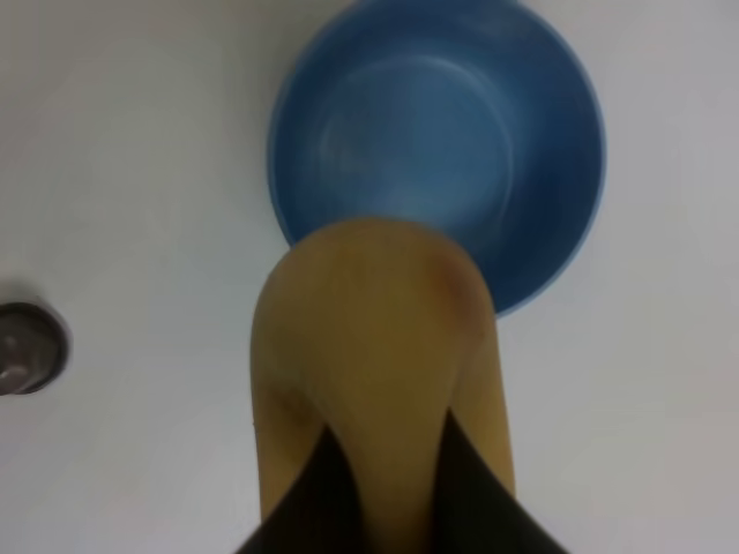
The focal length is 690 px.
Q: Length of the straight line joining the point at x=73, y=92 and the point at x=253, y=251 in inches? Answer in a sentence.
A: As the crow flies, the point at x=73, y=92 to the point at x=253, y=251 is 3.2 inches.
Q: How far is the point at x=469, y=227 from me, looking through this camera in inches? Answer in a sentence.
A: The distance from the camera to the point at x=469, y=227 is 10.3 inches.
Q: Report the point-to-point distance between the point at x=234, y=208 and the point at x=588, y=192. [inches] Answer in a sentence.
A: The estimated distance from the point at x=588, y=192 to the point at x=234, y=208 is 4.9 inches.
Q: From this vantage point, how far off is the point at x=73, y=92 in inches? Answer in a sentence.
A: The point at x=73, y=92 is at a depth of 9.5 inches.
